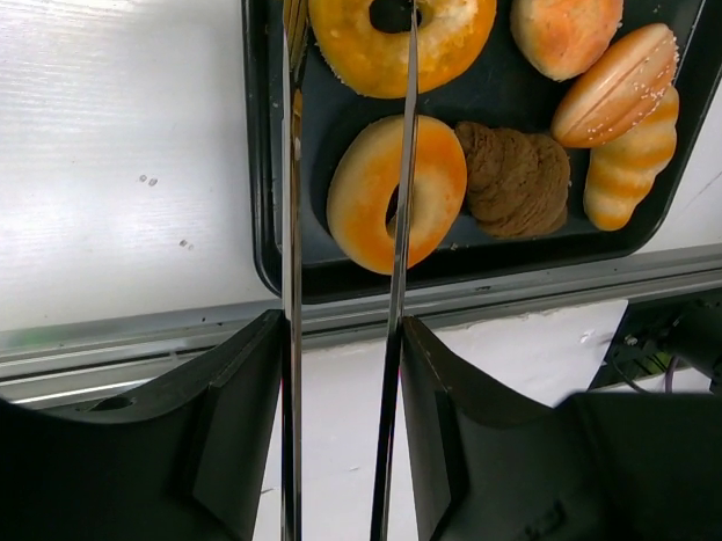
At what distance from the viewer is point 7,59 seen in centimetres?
19.3

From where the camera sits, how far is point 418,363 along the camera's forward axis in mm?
102

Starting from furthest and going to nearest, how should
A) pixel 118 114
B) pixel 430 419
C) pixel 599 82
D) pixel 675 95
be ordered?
pixel 675 95
pixel 599 82
pixel 118 114
pixel 430 419

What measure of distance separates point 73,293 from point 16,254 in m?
0.033

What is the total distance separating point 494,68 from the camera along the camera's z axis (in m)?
0.281

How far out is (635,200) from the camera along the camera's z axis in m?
0.344

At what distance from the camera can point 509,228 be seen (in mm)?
292

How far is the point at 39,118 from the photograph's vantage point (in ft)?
0.678

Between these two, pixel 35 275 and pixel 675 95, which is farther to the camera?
pixel 675 95

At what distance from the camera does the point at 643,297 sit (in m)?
0.447

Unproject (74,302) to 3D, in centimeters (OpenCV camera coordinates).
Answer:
(-16.0, 1.8, 25.1)

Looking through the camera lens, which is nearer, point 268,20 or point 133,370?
point 268,20

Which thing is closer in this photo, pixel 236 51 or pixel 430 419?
pixel 430 419

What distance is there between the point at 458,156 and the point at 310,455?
26.8cm

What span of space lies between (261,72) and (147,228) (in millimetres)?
104

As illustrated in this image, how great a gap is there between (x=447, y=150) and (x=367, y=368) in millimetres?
180

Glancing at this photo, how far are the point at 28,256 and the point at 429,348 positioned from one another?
0.738ft

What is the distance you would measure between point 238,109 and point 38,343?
17.4 cm

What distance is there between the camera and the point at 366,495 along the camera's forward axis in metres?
0.437

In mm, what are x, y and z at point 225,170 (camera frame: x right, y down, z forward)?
(-74, -55, 249)

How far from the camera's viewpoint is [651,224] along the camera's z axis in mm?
382

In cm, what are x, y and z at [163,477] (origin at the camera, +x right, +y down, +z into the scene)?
(-2.7, 2.8, 6.1)

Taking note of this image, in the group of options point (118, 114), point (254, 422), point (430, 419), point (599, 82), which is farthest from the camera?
point (599, 82)
